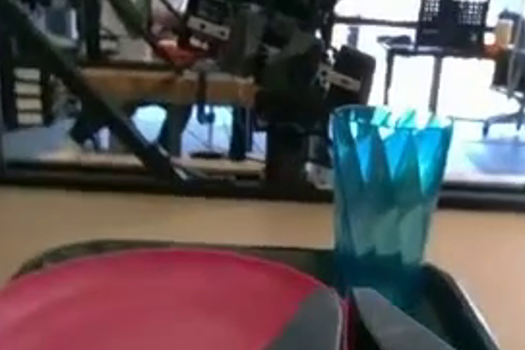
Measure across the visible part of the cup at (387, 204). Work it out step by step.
Real size ≈ 7.2 cm
Endpoints: (336, 194), (433, 213)
Size in pixels = sqrt((433 - 336)^2 + (213 - 194)^2) = 99 px
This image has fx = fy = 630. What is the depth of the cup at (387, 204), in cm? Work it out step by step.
Distance = focal length * real size / size in pixels = 630 * 7.2 / 99 = 45.8 cm
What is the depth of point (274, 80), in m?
0.709
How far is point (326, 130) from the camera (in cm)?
74.6
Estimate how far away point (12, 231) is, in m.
0.620
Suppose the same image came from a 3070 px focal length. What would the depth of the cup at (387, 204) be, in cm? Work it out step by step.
Distance = focal length * real size / size in pixels = 3070 * 7.2 / 99 = 223.3 cm
